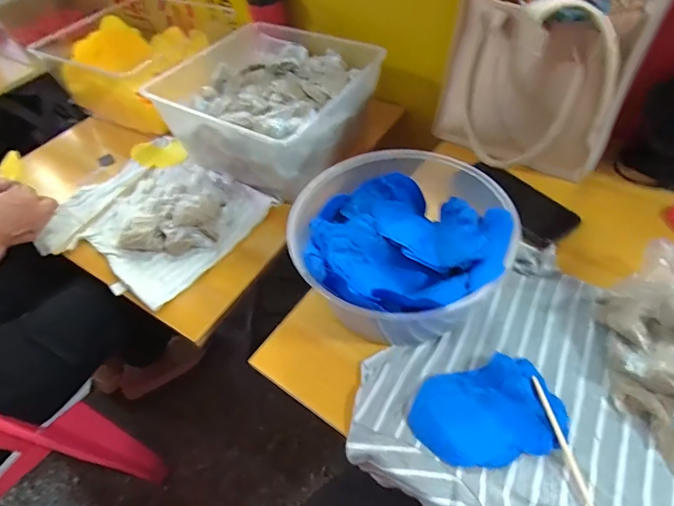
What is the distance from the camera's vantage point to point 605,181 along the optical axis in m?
0.585

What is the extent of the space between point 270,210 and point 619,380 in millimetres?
490

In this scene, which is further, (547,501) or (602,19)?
(602,19)

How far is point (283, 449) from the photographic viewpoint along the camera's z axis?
2.892ft

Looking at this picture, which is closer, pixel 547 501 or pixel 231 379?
pixel 547 501

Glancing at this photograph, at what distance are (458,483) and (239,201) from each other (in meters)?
0.509

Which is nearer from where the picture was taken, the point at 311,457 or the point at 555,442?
the point at 555,442

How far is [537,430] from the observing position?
1.175 feet

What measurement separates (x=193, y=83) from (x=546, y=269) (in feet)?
2.121

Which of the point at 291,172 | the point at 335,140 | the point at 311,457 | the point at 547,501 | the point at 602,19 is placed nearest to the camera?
the point at 547,501

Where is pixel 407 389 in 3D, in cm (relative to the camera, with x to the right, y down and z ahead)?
(6.9, 13.5, 39.4)

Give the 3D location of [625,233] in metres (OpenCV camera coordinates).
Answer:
(0.370, -0.025, 0.513)

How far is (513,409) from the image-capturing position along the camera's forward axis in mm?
370

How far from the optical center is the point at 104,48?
0.882m

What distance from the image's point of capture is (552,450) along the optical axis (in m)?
0.356

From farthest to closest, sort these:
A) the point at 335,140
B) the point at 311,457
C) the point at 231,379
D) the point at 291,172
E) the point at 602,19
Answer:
the point at 231,379, the point at 311,457, the point at 335,140, the point at 291,172, the point at 602,19

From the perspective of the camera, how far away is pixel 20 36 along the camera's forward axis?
102.9cm

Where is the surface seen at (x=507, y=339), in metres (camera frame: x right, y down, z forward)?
(0.180, 0.092, 0.424)

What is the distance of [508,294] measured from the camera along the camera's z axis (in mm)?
455

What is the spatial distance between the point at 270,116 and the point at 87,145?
1.728 feet

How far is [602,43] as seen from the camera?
397 millimetres

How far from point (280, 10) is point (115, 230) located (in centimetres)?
52.5

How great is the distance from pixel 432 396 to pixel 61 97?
1.334m
